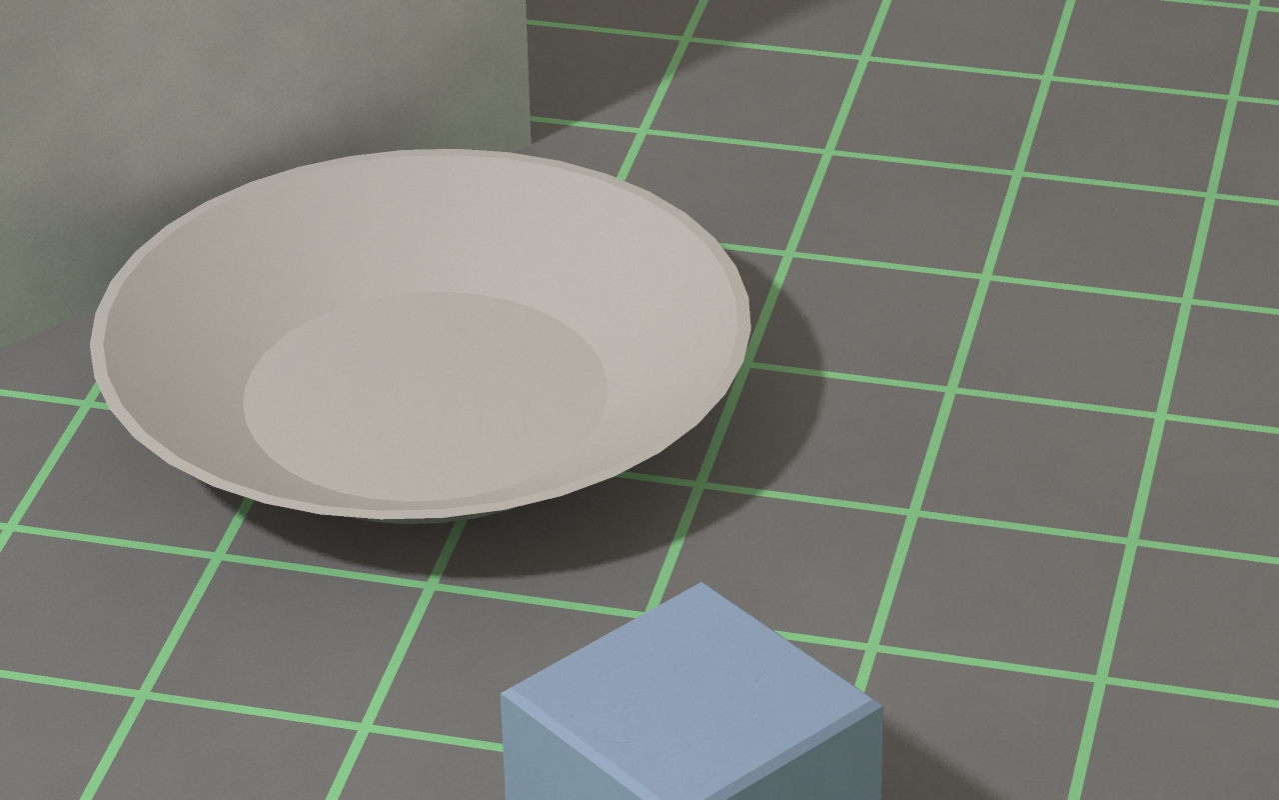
The image puts the plate near (420, 334) at a depth of 35.3 inches.
The vector from the plate near (420, 334) to the spot at (688, 303) has a length of 2.6 inches.
Measured from the camera, the spot at (330, 574) is 32.6 inches away.
The spot at (688, 303) lies at roughly 34.7 inches from the camera.
In the comparison between the spot at (370, 137) and the spot at (727, 642), the closer to the camera is the spot at (727, 642).
